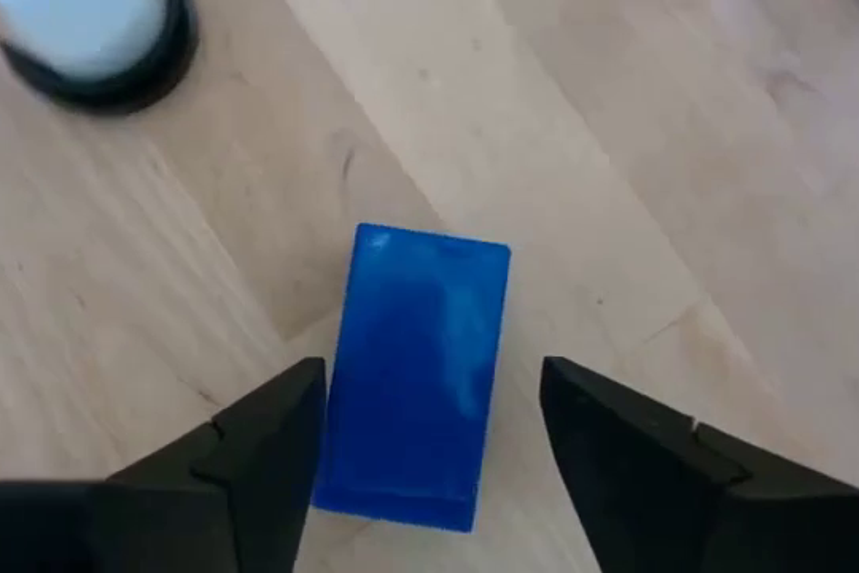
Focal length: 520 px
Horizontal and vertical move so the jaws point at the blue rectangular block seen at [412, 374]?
left: 0.5 centimetres and up: 0.6 centimetres

